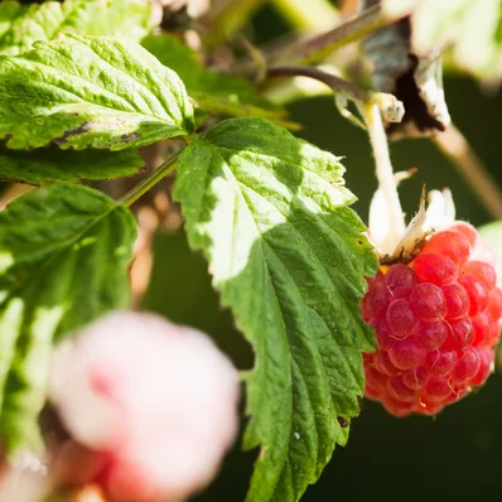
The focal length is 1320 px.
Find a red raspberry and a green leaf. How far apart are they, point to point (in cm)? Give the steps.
Red raspberry: at (434, 323), depth ≈ 12.9 cm
Green leaf: at (210, 82), depth ≈ 13.8 cm
Offset in the image plane ≈ 3.4 cm
Depth offset = 13.8 - 12.9 = 0.9 cm
Total distance = sqrt(offset in the image plane^2 + depth offset^2) = sqrt(3.4^2 + 0.9^2) = 3.5 cm
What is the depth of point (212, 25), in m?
0.17
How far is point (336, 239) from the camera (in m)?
0.12
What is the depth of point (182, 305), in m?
0.20
